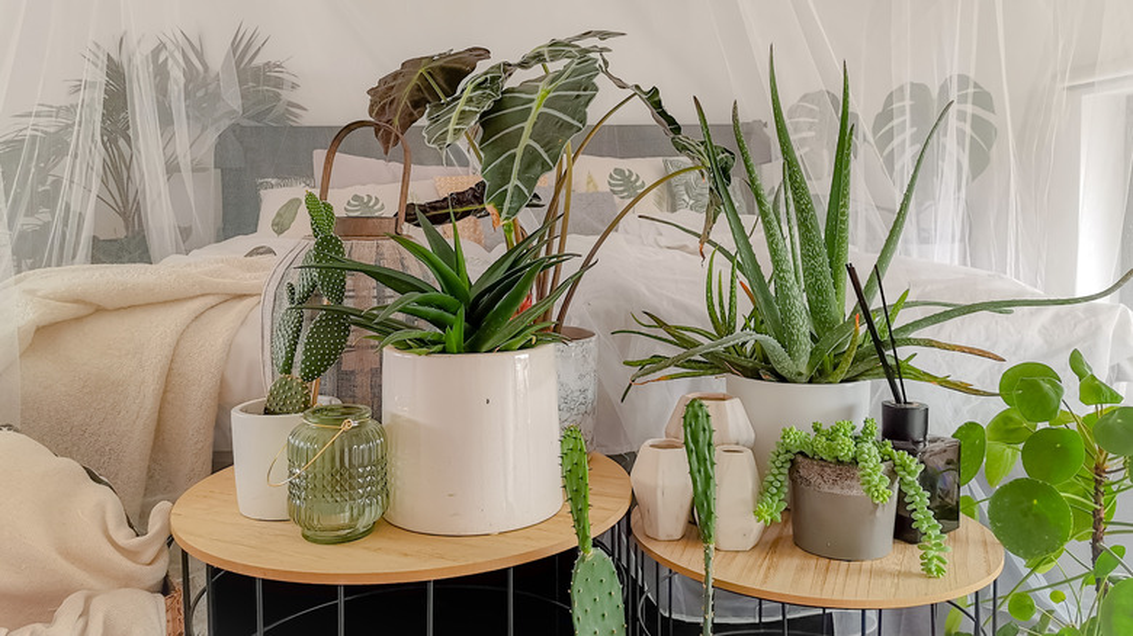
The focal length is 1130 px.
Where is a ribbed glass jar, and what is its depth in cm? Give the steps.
Location: (337, 474)
Endpoints: (333, 542), (340, 404)
Span in pixels = √((340 - 333)² + (542 - 404)²) = 138 px
Actual span ≈ 13.7 cm
Depth = focal length · actual span / span in pixels = 1130 · 13.7 / 138 = 112.2 cm
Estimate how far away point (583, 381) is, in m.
1.405
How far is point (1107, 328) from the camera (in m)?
1.614
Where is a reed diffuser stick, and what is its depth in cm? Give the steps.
Location: (873, 333)
Endpoints: (847, 263), (899, 402)
Span in pixels = √((899 - 847)² + (402 - 263)²) = 148 px
Actual span ≈ 16.1 cm
Depth = focal length · actual span / span in pixels = 1130 · 16.1 / 148 = 122.9 cm
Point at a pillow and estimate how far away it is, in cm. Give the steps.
Location: (342, 199)
Endpoints: (260, 217), (436, 189)
Span in pixels = √((436 - 260)² + (217 - 189)²) = 178 px
Actual span ≈ 38.5 cm
Depth = focal length · actual span / span in pixels = 1130 · 38.5 / 178 = 244.4 cm
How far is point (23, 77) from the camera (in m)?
1.853
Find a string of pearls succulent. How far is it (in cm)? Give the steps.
Location: (867, 475)
Endpoints: (776, 443), (939, 523)
Span in pixels = √((939 - 776)² + (523 - 443)²) = 182 px
Actual span ≈ 18.6 cm
Depth = focal length · actual span / span in pixels = 1130 · 18.6 / 182 = 115.5 cm
